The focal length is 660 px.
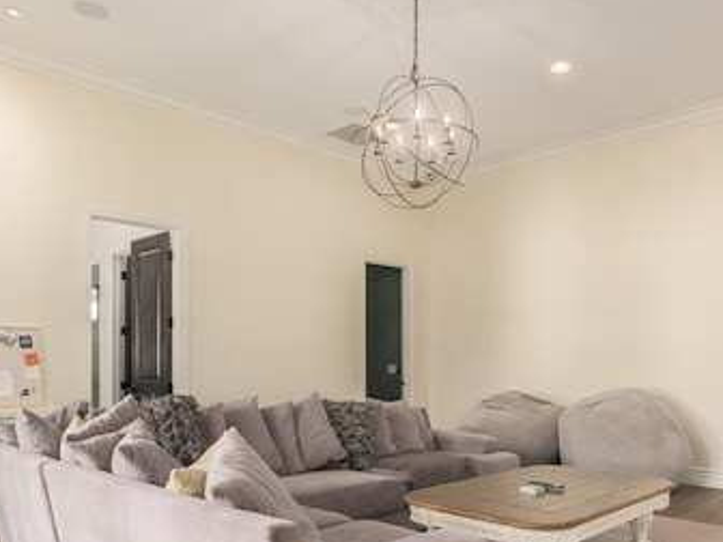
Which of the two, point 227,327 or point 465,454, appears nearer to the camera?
point 465,454

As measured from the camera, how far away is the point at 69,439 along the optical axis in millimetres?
3101

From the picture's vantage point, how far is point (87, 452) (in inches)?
109

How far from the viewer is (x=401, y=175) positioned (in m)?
7.94

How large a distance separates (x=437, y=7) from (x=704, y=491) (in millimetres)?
4458

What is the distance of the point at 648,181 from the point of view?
6270 mm

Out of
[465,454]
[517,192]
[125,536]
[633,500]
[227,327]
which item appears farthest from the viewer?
[517,192]

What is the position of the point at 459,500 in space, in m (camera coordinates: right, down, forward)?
(0.51, 1.19, 3.29)

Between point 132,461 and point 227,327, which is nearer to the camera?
point 132,461

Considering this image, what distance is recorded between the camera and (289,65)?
5423 millimetres

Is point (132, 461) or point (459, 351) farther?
point (459, 351)

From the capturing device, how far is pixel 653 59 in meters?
5.00

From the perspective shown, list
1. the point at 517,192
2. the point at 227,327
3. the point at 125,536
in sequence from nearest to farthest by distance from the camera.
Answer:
the point at 125,536, the point at 227,327, the point at 517,192

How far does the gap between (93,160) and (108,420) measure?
2862 millimetres

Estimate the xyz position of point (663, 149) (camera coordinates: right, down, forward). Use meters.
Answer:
(2.90, -1.15, 6.18)

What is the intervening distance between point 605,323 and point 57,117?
518cm

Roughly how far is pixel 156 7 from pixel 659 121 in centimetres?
439

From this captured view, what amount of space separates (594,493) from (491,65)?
3404mm

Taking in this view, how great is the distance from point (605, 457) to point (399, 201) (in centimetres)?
392

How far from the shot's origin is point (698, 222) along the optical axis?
583 centimetres

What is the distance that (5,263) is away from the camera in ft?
17.0

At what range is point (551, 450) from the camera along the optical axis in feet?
19.8

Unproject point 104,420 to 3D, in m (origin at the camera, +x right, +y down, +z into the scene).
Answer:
(-1.31, 0.78, 3.48)
